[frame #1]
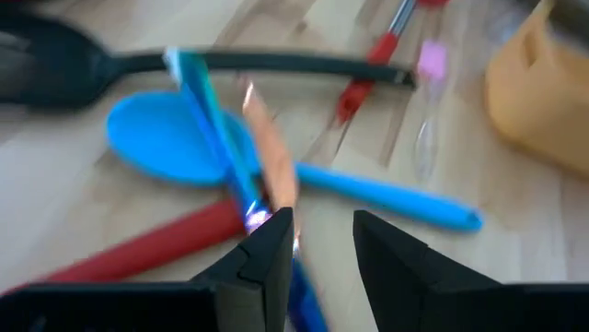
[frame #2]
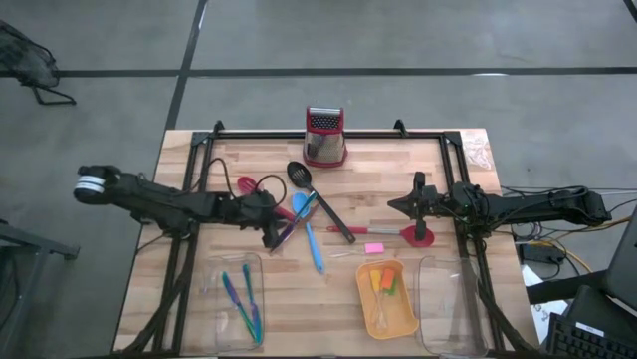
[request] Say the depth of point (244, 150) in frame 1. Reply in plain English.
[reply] Seen from the camera, point (244, 150) in frame 1 lies at a depth of 217 millimetres.
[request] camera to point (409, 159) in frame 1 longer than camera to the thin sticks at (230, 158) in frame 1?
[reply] Yes.
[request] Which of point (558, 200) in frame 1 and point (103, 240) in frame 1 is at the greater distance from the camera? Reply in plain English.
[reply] Looking at point (558, 200) in frame 1 and point (103, 240) in frame 1, the one further back is point (558, 200) in frame 1.
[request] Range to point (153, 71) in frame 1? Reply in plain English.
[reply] The z-distance from the camera to point (153, 71) in frame 1 is 228 millimetres.
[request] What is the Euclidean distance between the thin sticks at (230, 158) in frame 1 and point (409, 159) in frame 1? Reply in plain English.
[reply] The Euclidean distance from the thin sticks at (230, 158) in frame 1 to point (409, 159) in frame 1 measures 173 millimetres.
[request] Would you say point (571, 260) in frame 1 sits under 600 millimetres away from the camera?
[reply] Yes.
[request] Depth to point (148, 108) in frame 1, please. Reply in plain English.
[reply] The distance between the lens and point (148, 108) in frame 1 is 201 millimetres.
